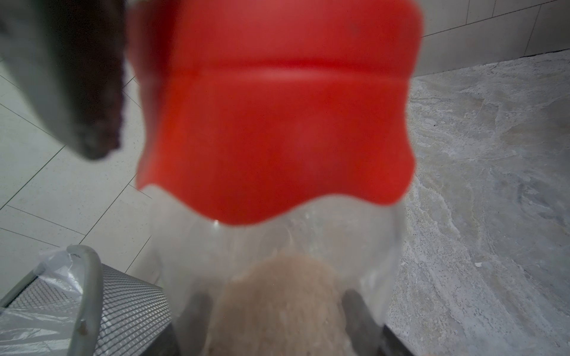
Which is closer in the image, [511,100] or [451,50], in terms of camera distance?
[511,100]

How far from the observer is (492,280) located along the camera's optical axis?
0.770ft

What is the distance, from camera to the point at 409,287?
267 mm

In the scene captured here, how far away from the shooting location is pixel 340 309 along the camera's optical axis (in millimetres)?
66

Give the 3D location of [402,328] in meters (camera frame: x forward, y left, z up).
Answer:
(0.249, -0.159, -0.166)

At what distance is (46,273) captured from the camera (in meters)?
0.20

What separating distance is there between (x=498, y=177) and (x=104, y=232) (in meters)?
0.77

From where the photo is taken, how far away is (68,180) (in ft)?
1.37

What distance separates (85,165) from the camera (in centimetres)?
43.3

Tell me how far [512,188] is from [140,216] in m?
0.73

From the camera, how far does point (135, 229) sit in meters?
0.52

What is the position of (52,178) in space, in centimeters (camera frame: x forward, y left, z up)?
(40.1, 45.3, 1.7)

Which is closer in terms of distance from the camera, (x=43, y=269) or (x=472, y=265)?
(x=43, y=269)

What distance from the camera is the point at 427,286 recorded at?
0.26 metres

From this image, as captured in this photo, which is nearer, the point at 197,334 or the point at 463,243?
the point at 197,334

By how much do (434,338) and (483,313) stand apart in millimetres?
60
